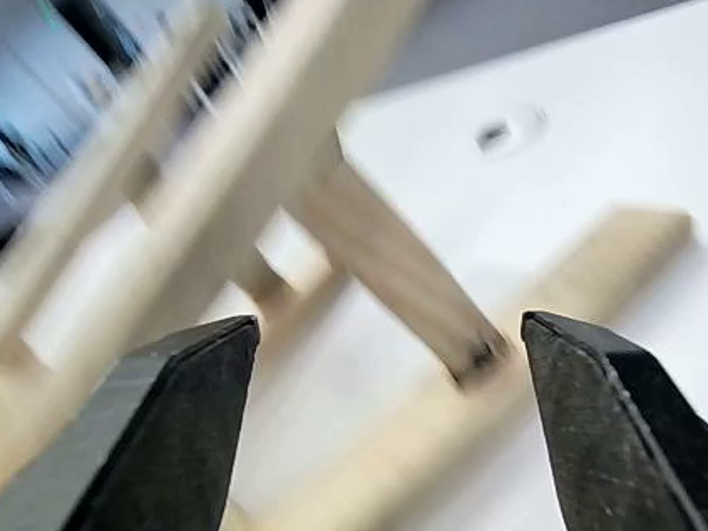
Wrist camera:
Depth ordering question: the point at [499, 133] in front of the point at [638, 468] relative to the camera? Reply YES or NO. NO
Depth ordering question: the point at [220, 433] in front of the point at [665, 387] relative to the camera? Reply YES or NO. NO
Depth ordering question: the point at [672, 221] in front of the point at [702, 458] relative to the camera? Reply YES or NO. NO
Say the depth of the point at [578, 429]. approx. 7.4 cm
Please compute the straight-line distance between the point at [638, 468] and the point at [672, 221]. approx. 20.0 cm
